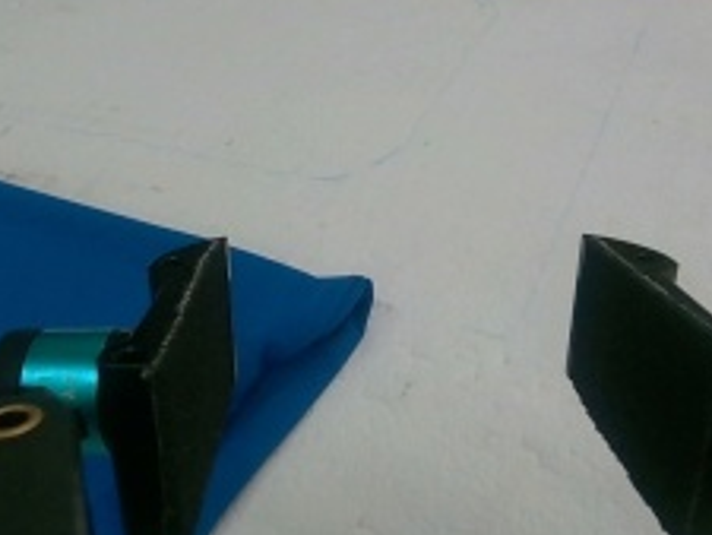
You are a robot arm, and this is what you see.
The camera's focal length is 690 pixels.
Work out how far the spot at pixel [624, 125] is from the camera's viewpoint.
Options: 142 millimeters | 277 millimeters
277 millimeters
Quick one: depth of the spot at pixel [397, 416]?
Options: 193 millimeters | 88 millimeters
193 millimeters
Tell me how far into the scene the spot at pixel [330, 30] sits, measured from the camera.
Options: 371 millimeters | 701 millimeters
371 millimeters
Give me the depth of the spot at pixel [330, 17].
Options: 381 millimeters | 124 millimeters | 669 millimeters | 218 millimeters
381 millimeters
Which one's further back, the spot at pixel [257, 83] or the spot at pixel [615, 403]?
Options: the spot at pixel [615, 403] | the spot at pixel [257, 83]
the spot at pixel [257, 83]
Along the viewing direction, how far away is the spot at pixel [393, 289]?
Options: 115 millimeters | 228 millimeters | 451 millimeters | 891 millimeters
228 millimeters
